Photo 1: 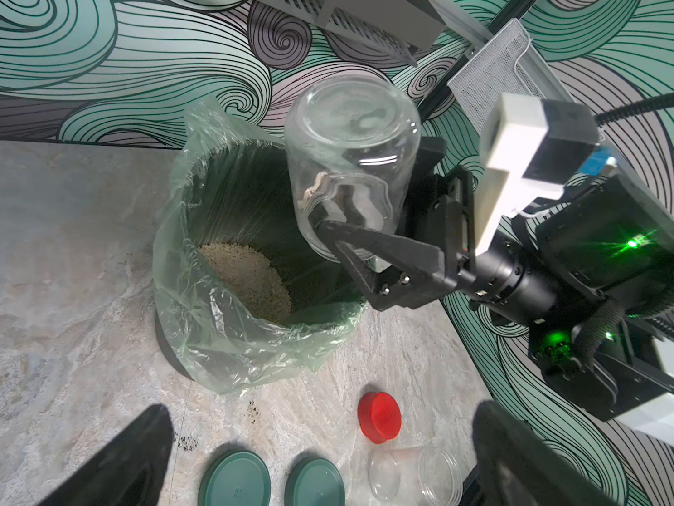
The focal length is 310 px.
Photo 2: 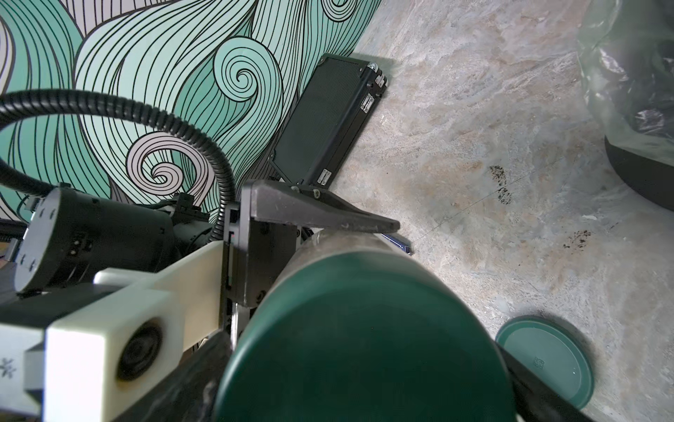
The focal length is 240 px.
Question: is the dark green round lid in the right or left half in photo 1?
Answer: left

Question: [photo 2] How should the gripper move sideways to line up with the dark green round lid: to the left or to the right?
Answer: right

